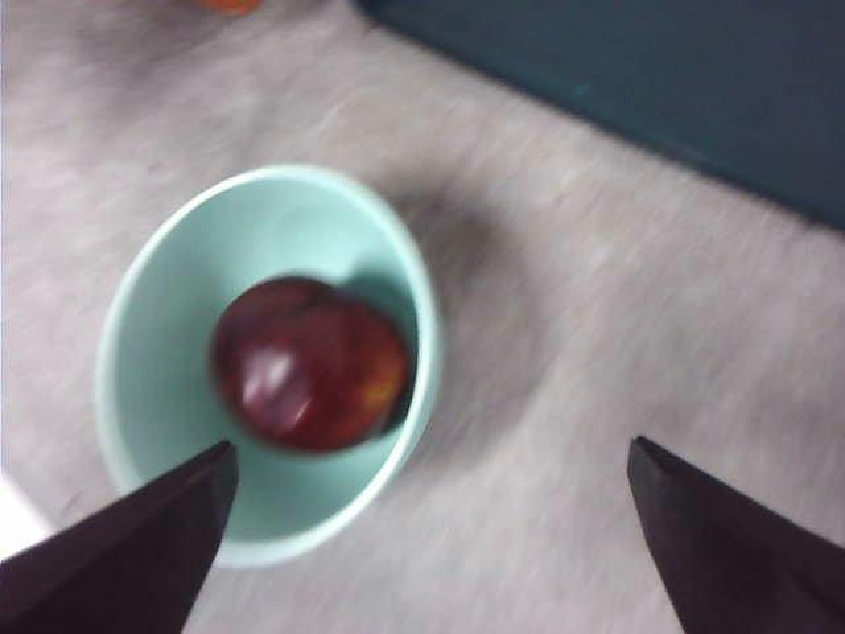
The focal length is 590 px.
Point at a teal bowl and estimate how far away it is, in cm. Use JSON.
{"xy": [285, 218], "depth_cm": 21.7}
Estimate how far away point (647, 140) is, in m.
0.208
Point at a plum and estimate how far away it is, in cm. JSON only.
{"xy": [309, 363], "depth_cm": 18.1}
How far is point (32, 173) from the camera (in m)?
0.320
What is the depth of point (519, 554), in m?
0.203
